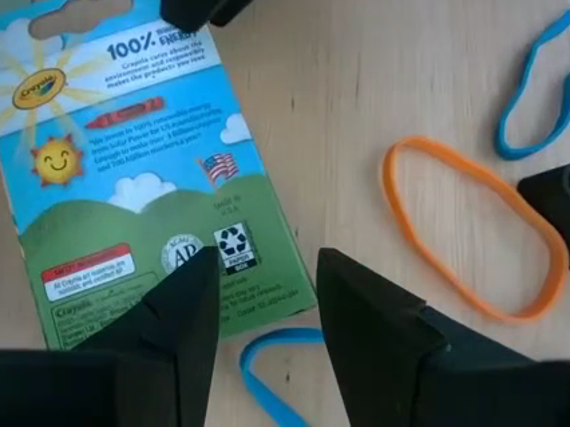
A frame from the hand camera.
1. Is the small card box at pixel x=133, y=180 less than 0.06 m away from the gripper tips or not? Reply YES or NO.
YES
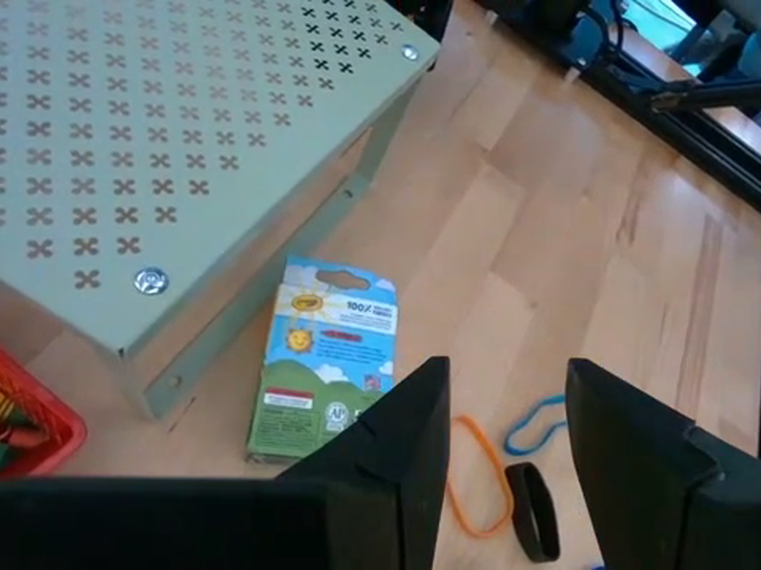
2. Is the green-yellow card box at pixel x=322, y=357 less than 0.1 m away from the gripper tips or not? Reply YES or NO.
NO
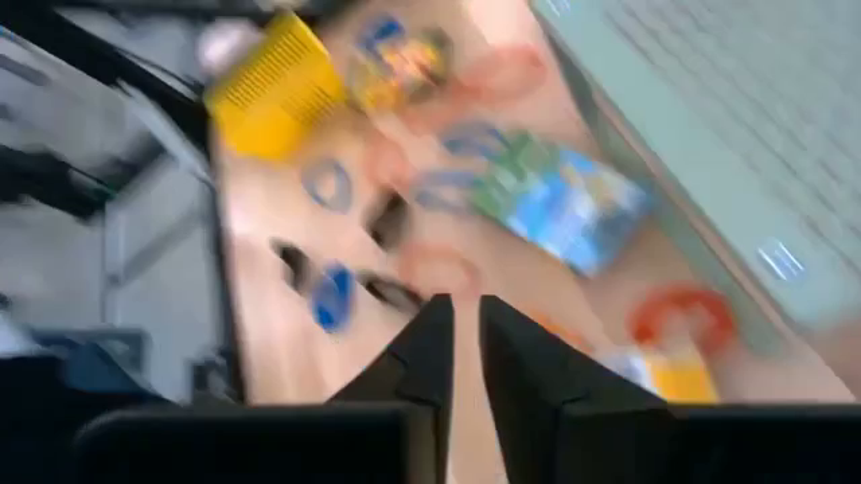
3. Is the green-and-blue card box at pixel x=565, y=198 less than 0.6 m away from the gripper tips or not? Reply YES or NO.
YES
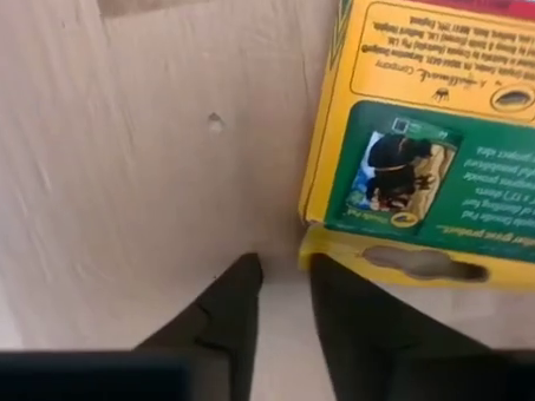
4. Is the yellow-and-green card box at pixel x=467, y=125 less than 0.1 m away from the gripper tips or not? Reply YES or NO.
YES
